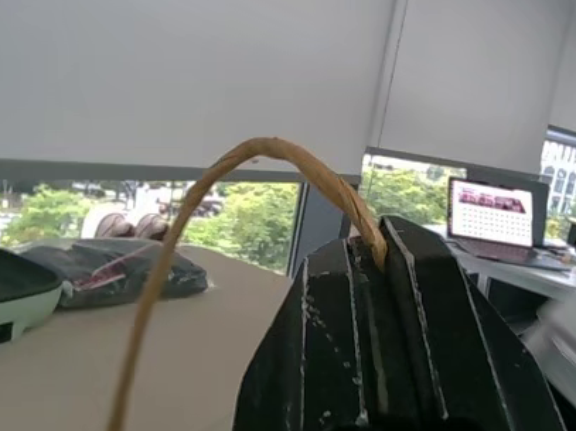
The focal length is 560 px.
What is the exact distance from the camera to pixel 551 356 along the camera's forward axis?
0.177 meters

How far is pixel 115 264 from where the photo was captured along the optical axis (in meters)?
0.632

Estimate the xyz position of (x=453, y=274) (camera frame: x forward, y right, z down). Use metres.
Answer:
(0.071, 0.021, 0.008)

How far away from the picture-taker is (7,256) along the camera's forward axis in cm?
59.9

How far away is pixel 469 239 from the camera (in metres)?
1.432

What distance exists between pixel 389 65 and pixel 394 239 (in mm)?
1458

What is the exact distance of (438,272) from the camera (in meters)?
0.071

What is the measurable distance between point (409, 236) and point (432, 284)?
0.014 metres

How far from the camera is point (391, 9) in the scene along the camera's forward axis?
140.2cm

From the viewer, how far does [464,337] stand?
0.063 metres

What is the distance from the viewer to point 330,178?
0.089 m

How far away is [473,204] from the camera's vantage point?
1445 mm

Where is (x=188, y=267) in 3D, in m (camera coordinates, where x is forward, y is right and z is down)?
(0.701, -0.121, 0.065)

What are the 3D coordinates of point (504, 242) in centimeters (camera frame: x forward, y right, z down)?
(145.0, 57.1, 7.1)
